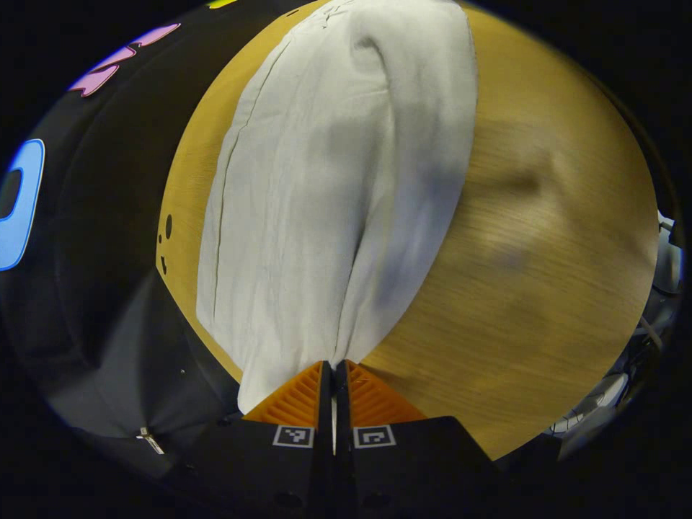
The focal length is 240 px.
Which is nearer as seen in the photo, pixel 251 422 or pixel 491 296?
pixel 251 422

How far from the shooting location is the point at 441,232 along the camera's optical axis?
0.103m

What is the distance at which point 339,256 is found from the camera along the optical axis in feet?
0.439

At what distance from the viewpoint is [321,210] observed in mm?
138

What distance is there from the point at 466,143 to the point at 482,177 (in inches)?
0.89

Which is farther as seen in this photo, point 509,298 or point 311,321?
point 311,321

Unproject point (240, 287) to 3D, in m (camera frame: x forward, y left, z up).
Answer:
(0.205, 0.102, -0.031)

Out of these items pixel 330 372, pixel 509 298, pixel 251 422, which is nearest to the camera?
pixel 251 422

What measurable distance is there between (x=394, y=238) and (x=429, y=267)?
0.078 ft

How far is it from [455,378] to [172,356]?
0.637 metres

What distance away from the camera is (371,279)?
12.2 centimetres

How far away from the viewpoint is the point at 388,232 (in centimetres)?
11.4

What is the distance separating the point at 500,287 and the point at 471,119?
96 millimetres

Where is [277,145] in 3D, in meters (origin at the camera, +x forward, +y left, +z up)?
(0.166, 0.057, 0.110)

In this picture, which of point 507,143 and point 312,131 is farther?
point 312,131

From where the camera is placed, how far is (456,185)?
3.81 inches

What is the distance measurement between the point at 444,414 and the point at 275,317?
14.6cm

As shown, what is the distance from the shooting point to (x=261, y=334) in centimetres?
18.4

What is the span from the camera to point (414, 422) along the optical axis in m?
0.062

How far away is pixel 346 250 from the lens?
0.132 m

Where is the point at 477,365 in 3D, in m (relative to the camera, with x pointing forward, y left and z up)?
(0.092, -0.067, -0.060)

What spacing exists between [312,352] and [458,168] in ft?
0.513

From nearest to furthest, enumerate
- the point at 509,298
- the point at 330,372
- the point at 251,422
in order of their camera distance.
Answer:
the point at 251,422 < the point at 509,298 < the point at 330,372
